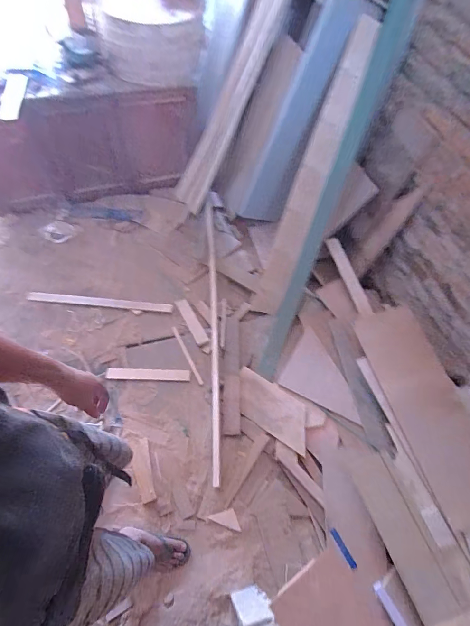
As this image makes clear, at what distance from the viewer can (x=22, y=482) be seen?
258 mm

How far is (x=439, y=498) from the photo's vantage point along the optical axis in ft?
3.589

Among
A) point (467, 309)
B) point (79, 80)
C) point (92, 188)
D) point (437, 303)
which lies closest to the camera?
point (467, 309)

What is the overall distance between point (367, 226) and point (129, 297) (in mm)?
1219

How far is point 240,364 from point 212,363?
128 millimetres

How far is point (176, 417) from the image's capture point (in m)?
1.339

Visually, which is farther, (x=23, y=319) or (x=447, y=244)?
(x=23, y=319)

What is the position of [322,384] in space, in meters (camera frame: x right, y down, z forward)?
(0.379, 0.331, 1.403)

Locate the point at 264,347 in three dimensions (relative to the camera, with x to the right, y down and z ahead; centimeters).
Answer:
(13.8, 18.3, 152.8)

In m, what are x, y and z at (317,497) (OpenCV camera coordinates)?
(0.320, 0.724, 1.171)

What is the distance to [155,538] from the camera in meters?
1.039

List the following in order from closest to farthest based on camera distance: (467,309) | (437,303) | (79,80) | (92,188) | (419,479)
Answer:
(419,479) < (467,309) < (437,303) < (79,80) < (92,188)

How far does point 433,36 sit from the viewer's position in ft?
4.154

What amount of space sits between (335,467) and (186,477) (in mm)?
587

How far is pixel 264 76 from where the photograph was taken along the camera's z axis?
1.808m

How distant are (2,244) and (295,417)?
5.869 ft

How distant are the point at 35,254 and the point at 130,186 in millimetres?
678

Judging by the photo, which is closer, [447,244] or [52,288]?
[447,244]

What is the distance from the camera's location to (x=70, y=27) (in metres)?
1.615

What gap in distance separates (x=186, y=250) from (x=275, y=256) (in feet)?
1.601

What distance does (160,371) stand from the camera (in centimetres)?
144.1

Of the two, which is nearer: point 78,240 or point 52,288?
point 52,288

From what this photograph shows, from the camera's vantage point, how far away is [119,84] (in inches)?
68.27
